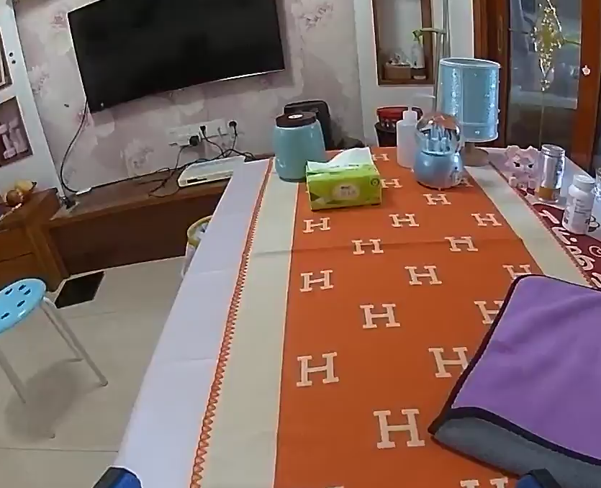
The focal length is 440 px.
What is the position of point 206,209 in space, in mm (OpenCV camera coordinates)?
(-466, -182, 2194)

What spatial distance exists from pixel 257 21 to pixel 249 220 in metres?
1.66

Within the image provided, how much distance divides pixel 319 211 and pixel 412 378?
444 mm

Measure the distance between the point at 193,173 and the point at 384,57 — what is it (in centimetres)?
114.9

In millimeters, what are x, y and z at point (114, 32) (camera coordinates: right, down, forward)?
(-989, -1195, 2058)

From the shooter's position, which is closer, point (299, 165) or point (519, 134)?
point (299, 165)

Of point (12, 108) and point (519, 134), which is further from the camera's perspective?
point (12, 108)

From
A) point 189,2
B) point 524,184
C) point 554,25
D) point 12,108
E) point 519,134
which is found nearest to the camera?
point 524,184

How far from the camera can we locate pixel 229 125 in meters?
2.39

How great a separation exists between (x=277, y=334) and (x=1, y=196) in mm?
2706

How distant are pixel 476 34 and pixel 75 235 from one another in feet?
7.29

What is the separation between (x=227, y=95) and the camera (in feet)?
7.59

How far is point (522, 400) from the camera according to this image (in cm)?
38.9

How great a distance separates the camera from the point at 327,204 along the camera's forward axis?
82.4cm

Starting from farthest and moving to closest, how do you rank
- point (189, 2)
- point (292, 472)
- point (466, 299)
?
point (189, 2), point (466, 299), point (292, 472)

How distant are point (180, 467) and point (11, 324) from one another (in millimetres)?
1155

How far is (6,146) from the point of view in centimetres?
230.7

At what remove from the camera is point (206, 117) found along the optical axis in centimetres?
236.8

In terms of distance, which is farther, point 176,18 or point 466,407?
point 176,18

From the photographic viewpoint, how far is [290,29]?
2136 mm

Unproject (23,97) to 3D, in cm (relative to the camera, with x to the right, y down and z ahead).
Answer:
(-161.6, -96.8, 216.5)

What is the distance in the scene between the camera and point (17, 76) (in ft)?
6.88

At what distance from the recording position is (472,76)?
874 millimetres
